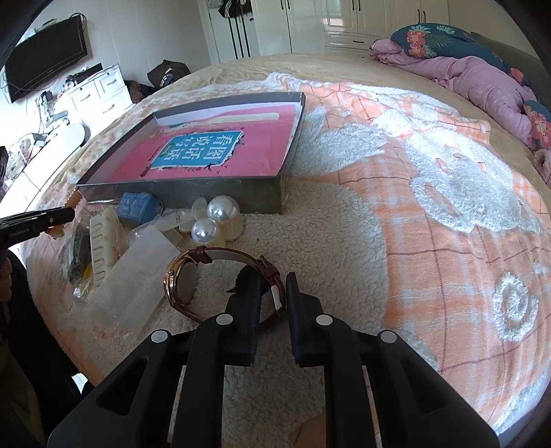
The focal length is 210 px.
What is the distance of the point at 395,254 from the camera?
12.4 centimetres

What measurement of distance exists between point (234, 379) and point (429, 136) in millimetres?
354

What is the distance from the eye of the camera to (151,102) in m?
0.553

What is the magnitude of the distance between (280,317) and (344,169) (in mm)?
149

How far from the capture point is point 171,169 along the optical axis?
237 mm

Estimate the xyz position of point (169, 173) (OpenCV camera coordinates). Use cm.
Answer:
(-12.9, -6.6, 23.2)

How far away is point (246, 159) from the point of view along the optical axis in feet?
0.753

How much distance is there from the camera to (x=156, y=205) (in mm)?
181

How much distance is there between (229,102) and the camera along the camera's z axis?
0.314 metres

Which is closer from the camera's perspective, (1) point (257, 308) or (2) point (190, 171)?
(1) point (257, 308)

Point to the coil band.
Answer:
[75,200]

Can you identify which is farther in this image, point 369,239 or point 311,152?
point 311,152

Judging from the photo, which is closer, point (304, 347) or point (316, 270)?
point (304, 347)

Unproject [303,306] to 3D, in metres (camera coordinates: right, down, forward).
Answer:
(0.013, 0.035, 0.086)

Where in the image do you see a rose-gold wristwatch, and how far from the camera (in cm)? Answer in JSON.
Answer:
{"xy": [183, 283], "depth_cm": 12.2}

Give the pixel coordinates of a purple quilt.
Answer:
(482, 79)

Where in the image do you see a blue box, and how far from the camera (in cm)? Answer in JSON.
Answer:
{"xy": [136, 205], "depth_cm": 17.0}

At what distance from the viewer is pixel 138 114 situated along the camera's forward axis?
0.486 metres

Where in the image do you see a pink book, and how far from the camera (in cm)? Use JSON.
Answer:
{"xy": [207, 152], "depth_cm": 25.1}

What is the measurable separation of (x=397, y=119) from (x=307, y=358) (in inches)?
12.73

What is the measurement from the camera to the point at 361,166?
19.1 cm

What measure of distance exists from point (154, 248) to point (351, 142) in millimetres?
230

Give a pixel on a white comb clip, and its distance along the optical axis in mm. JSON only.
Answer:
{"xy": [103, 241], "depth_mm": 124}
